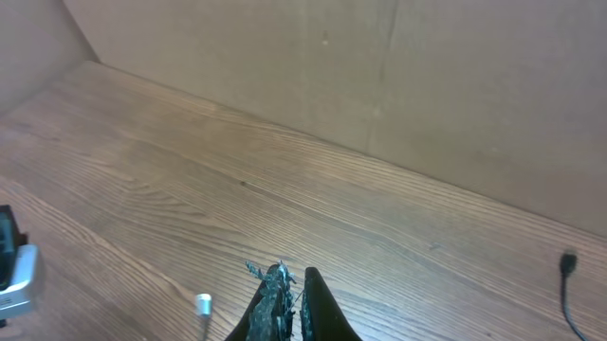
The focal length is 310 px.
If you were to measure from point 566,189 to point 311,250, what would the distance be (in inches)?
15.81

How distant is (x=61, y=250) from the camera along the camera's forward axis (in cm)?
53.9

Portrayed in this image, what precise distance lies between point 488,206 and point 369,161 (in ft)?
0.734

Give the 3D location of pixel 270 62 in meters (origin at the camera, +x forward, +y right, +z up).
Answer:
(0.570, -0.055, 0.198)

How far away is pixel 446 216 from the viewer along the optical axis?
20.93 inches

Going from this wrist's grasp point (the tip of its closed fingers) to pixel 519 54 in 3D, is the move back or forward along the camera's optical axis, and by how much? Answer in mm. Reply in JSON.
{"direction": "forward", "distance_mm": 270}

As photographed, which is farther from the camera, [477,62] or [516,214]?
[516,214]

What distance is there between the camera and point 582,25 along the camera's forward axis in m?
0.317

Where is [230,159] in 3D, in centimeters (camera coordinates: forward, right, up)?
(64.1, -14.5, 1.9)

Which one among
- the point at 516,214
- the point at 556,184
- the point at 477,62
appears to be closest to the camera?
the point at 477,62

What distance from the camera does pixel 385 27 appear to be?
0.421 meters

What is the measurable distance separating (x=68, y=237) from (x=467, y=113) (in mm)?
707

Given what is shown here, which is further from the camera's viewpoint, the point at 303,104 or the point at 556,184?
the point at 303,104

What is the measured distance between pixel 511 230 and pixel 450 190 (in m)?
0.113

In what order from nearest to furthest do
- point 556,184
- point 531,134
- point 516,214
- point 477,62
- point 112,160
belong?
point 477,62
point 531,134
point 556,184
point 516,214
point 112,160

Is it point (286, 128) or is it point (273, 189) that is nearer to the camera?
point (273, 189)

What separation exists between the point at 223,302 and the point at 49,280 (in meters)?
0.302

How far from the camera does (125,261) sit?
0.518m

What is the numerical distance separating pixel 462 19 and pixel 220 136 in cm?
49.9

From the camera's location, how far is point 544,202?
1.629ft

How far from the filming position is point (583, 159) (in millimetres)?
416

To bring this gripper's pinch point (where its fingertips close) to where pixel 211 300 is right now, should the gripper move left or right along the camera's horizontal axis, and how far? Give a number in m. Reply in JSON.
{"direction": "left", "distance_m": 0.136}

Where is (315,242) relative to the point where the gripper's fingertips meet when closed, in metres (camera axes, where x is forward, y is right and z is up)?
(0.424, 0.025, -0.089)

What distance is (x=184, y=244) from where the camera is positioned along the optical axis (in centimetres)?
53.1

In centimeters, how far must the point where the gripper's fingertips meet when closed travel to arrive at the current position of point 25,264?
21.1

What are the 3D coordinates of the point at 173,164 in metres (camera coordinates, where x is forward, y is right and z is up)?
(0.642, -0.267, 0.009)

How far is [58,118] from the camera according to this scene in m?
0.757
